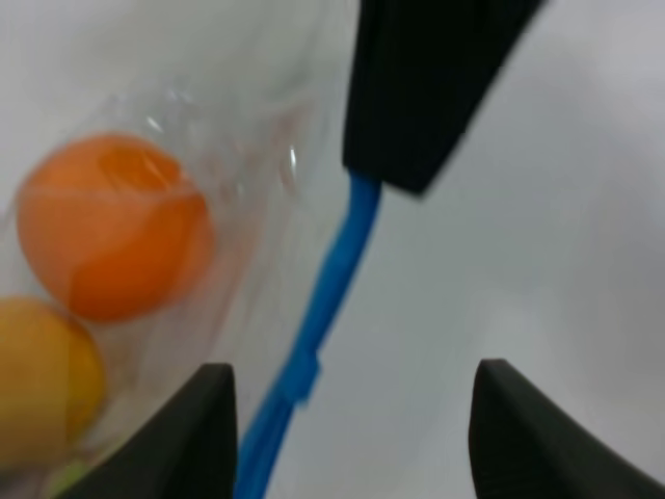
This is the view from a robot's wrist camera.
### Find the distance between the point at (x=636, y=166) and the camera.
24.8 centimeters

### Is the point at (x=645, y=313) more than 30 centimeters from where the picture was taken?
no

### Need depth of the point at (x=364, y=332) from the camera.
25.9 centimeters

